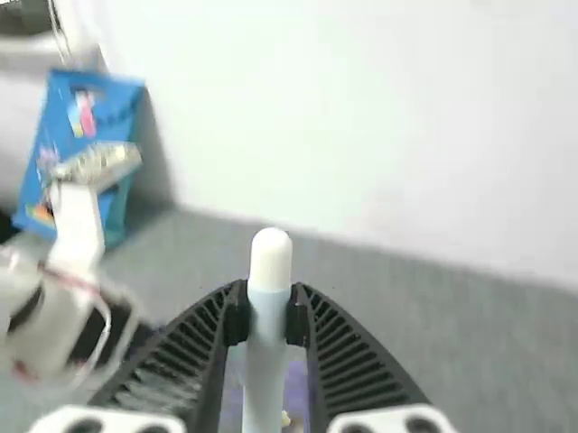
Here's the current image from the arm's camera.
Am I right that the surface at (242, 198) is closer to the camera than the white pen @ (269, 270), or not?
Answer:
No.
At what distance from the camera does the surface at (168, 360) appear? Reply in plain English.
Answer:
0.090 m from the camera.
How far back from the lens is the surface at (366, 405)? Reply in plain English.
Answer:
It's roughly 0.080 m from the lens.
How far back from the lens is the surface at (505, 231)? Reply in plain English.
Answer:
I'd estimate 0.539 m.
